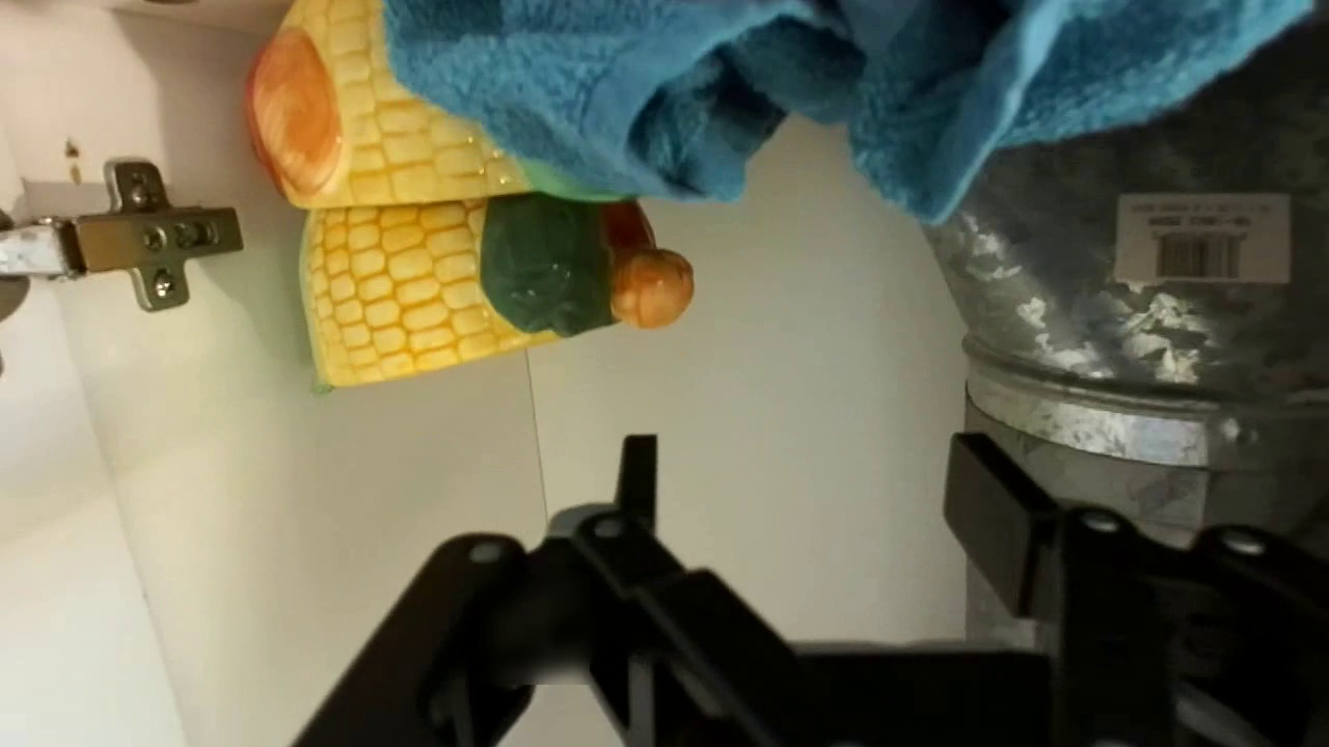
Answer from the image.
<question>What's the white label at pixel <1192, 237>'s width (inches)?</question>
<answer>1.2</answer>
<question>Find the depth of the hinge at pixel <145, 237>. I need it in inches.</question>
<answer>9.6</answer>
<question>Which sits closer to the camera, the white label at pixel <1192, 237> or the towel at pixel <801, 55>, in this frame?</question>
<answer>towel</answer>
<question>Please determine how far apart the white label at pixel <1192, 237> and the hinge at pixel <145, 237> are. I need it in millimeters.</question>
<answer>347</answer>
